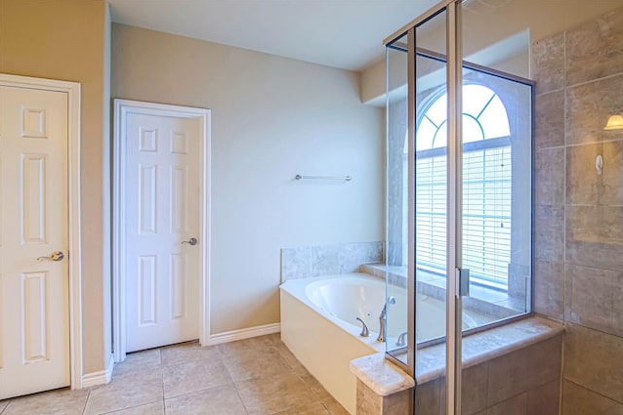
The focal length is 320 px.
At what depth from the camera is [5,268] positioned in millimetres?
2043

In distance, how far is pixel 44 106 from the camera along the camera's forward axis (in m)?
2.10

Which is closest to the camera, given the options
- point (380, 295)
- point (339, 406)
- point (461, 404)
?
point (461, 404)

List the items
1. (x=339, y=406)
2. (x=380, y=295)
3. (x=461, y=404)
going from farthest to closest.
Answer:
(x=380, y=295), (x=339, y=406), (x=461, y=404)

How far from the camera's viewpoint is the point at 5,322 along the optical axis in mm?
2047

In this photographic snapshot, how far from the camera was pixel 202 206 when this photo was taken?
2824 mm

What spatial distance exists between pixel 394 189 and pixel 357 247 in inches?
74.1

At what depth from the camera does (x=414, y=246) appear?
1490 millimetres

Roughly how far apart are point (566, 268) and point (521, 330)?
45 cm

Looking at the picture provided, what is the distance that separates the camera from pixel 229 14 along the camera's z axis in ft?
7.95

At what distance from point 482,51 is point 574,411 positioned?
2007 millimetres

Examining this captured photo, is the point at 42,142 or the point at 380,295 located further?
the point at 380,295

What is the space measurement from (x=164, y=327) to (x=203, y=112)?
1887 millimetres

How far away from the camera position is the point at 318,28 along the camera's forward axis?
262cm

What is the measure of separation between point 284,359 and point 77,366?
143 cm

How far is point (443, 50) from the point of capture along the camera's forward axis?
1.38m

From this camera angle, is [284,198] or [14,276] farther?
[284,198]

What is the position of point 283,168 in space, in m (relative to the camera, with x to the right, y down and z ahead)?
(-0.27, -0.38, 3.15)

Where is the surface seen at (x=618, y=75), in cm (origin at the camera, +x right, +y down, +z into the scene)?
(152, -65, 161)

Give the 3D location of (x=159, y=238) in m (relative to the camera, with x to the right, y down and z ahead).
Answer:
(-1.30, 0.27, 2.78)

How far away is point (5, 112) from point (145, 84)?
921mm

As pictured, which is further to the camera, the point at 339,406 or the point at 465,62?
the point at 339,406

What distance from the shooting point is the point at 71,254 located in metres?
2.15
